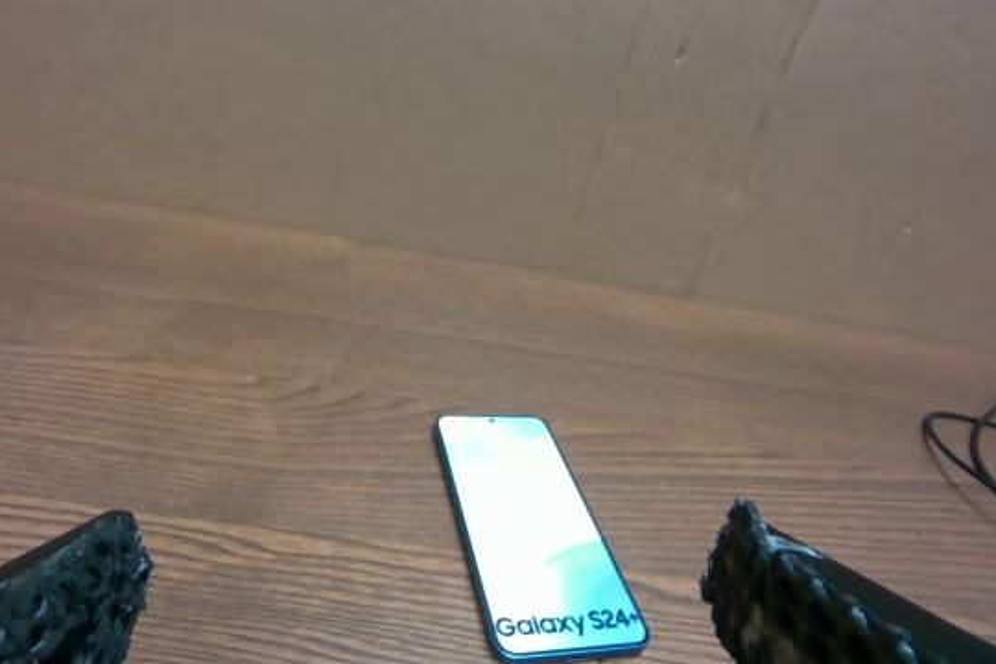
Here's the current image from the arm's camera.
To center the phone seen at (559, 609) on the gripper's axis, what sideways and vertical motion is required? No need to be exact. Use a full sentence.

To line the gripper up with the phone seen at (559, 609) in its own frame, it should move 6 centimetres to the right and 17 centimetres down.

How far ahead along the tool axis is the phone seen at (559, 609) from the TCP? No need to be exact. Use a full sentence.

To be level with the phone seen at (559, 609), the gripper must still advance 12 centimetres.

